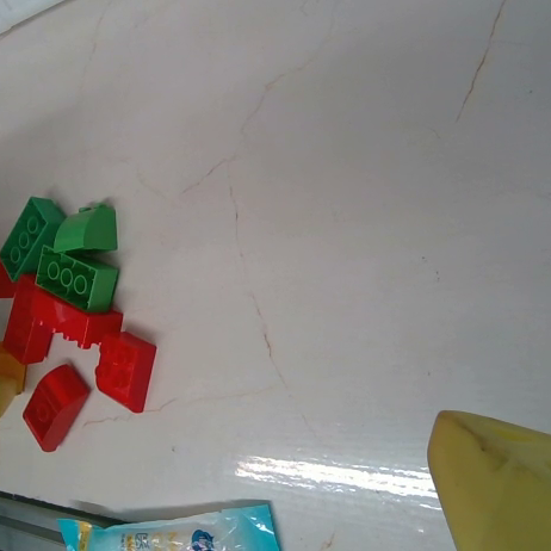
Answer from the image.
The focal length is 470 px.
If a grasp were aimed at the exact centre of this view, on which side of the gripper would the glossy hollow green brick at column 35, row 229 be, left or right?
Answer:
left
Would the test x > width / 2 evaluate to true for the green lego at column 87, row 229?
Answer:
no
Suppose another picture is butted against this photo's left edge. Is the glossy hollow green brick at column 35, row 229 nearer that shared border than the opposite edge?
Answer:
yes
